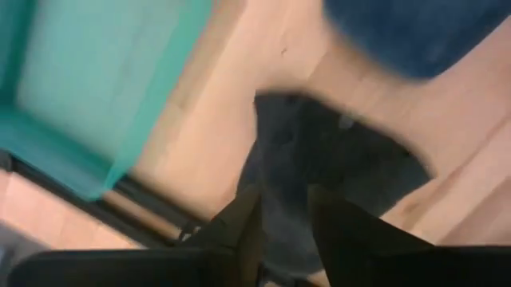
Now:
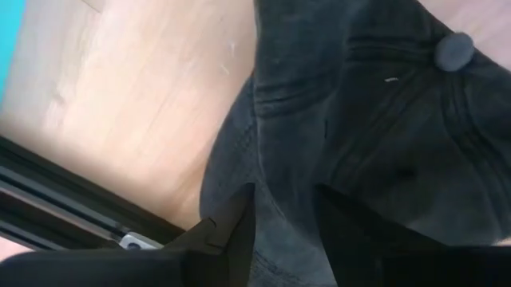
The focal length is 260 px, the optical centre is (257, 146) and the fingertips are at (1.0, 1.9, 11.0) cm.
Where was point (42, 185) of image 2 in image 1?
[149, 202]
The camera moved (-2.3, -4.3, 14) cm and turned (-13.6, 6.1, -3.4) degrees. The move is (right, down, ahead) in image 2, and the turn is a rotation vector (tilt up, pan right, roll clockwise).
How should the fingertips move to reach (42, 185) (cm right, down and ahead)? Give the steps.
Match in image 1: (149, 202)
Lens distortion: small
Without the rotation = (149, 202) rotated by (13.6, -6.1, 3.4) degrees = (116, 133)
Shift in x = 116 − 42 = 74 px
Pixels from centre = 116 − 257 = -141 px
Depth = (focal length × move right − pixels from centre × move ahead) ÷ shift = (260 × (-2.3) − (-141) × 14) ÷ 74 = (-598 − (-1974)) ÷ 74 = 1376 ÷ 74 = 18.6 cm
Right of the camera ≈ -15.6 cm
Down from the camera ≈ 2.8 cm
From the fingertips = (right, down, depth) − fingertips = (-15.6, 2.8, 18.6) − (1.0, 1.9, 11.0) = (-16.6, 0.9, 7.6) cm
Between the fingers? no
